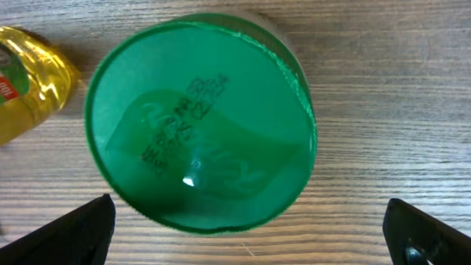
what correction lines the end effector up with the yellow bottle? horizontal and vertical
Roughly 0.112 m left and 0.029 m up.

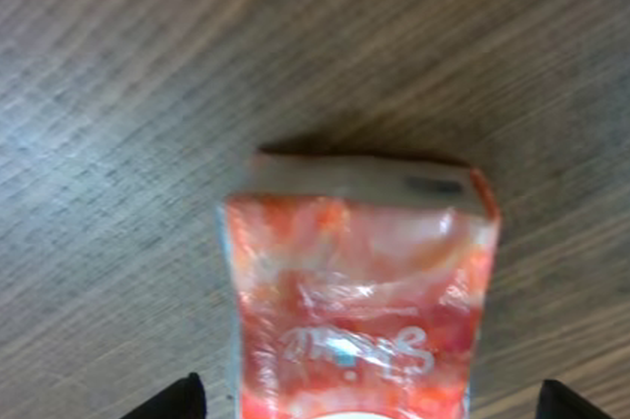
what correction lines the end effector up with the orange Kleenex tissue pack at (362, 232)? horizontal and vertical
Roughly 0.001 m left and 0.033 m up.

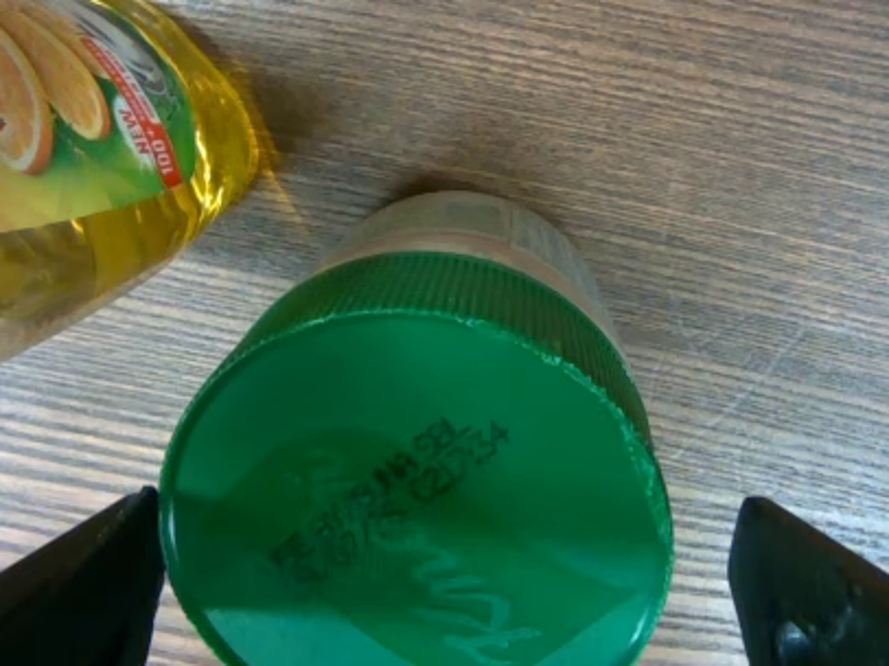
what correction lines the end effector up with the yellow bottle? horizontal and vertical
Roughly 0.054 m left and 0.049 m up.

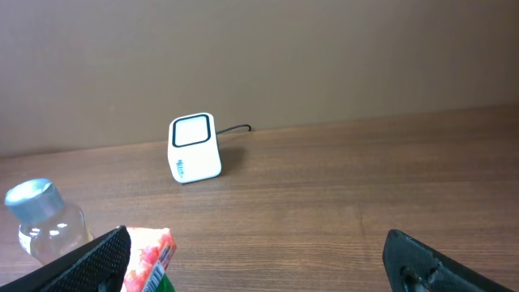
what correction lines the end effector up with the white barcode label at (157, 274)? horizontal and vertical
Roughly 0.073 m left and 0.095 m down.

